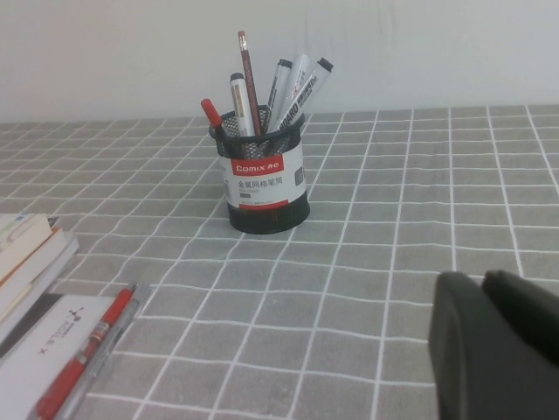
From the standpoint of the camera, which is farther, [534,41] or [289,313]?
[534,41]

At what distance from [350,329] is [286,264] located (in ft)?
0.331

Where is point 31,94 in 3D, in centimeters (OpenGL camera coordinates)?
(-42.6, 21.5, -94.3)

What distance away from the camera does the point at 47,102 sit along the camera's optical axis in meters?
0.945

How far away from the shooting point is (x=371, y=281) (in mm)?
426

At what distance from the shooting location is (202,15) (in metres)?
0.780

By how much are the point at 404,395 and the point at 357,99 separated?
0.545 metres

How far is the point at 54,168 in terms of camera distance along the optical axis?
2.449ft

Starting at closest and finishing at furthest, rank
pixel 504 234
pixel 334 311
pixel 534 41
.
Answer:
pixel 334 311, pixel 504 234, pixel 534 41

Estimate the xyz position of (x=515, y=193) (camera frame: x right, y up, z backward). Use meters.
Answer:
(0.237, 0.022, -0.519)

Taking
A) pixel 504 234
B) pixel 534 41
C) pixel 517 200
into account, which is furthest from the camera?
pixel 534 41

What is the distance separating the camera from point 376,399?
32.2cm

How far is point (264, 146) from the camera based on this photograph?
470mm

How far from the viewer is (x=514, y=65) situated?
0.710m

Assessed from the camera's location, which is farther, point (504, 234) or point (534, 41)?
point (534, 41)

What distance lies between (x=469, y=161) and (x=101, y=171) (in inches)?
18.31

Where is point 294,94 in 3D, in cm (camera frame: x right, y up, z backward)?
(2.1, 11.2, -49.0)

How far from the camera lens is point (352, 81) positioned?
774 mm

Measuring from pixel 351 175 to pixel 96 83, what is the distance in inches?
20.26

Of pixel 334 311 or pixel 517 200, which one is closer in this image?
pixel 334 311

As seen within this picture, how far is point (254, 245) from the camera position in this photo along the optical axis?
496 millimetres

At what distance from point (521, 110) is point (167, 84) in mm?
529

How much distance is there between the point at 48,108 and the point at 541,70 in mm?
796
